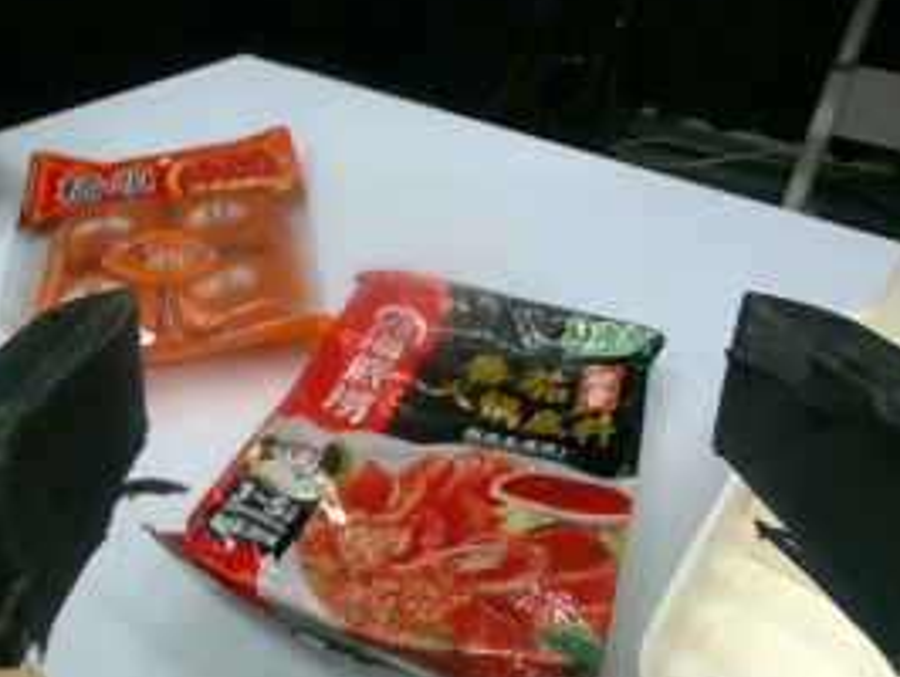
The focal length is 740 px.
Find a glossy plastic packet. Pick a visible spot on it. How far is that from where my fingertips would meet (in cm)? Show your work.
Where the fingertips would meet: at (415, 340), depth: about 11.2 cm
Glossy plastic packet: at (411, 516), depth: about 26.0 cm
Ahead = object depth - fingertip depth = 26.0 - 11.2 = 14.8 cm
Right of the fingertips: about 1.0 cm
Down from the fingertips: about 7.1 cm
Total distance = sqrt(ahead^2 + right^2 + down^2) = sqrt(14.8^2 + 1.0^2 + 7.1^2) = 16.4 cm
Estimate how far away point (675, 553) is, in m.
0.275
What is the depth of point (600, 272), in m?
0.434
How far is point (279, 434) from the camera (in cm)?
28.4
